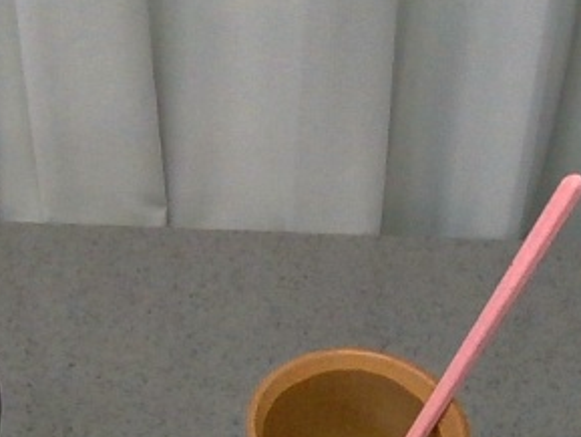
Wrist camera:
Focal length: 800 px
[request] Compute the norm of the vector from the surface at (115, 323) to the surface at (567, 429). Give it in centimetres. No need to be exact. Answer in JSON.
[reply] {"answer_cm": 29}
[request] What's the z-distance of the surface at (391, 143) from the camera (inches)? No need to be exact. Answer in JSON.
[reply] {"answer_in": 25}
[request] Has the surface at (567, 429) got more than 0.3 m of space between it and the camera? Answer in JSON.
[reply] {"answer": true}
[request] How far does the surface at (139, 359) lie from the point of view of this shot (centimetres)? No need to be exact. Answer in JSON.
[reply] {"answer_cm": 50}
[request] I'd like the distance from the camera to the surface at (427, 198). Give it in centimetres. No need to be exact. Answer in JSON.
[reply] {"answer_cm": 66}
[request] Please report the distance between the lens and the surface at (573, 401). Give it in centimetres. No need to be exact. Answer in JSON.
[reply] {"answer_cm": 49}
